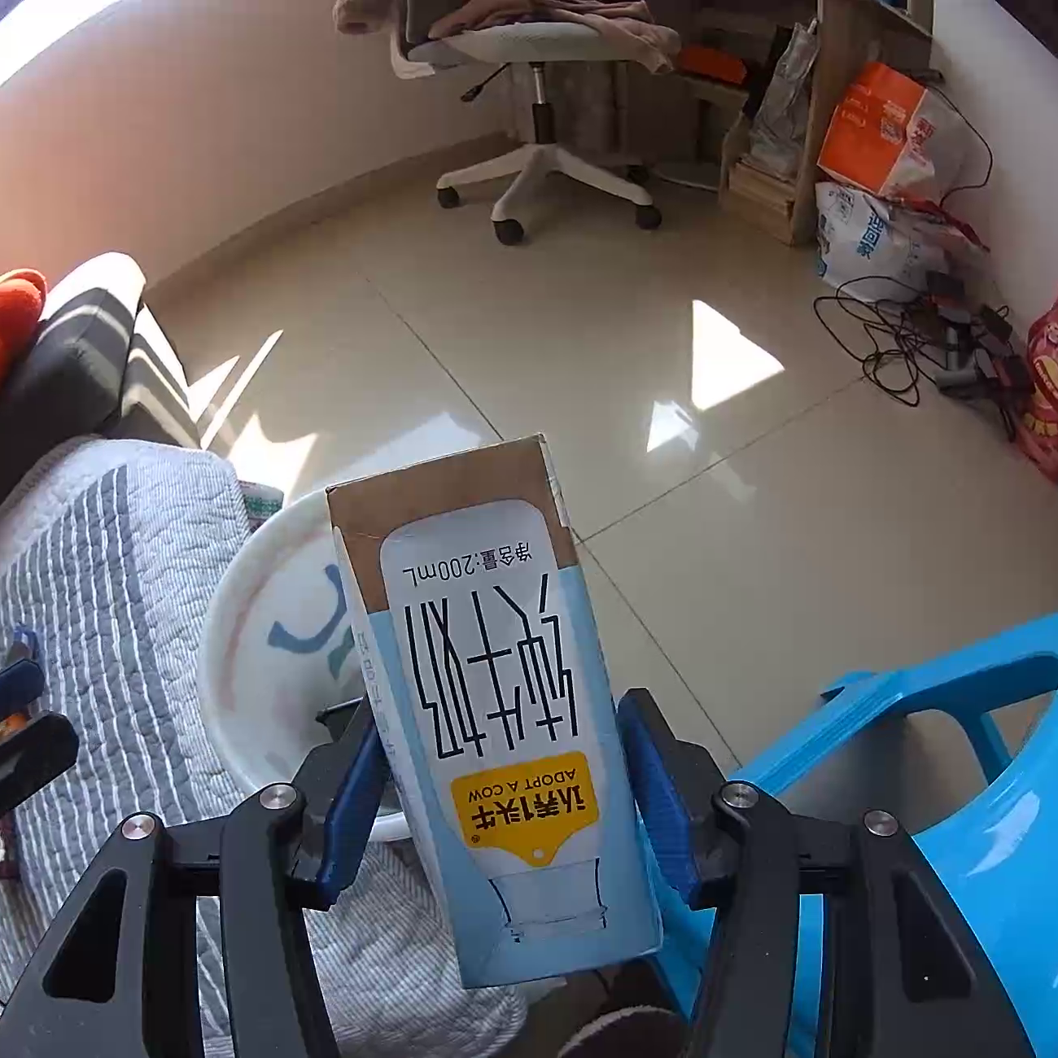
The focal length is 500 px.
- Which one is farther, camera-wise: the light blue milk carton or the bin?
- The bin.
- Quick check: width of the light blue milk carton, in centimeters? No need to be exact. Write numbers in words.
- Five centimetres.
